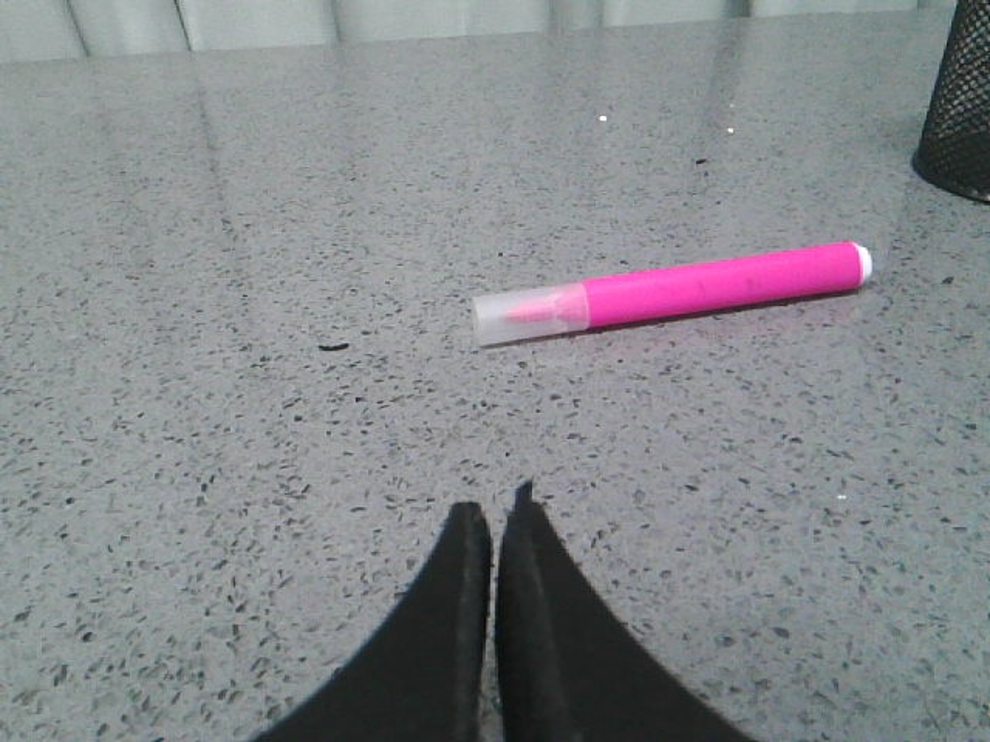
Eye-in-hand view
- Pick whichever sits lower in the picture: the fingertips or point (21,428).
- the fingertips
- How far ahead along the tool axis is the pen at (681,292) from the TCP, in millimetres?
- approximately 128 mm
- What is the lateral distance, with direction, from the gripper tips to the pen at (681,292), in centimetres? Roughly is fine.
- 6 cm to the right
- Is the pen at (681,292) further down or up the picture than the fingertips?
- up
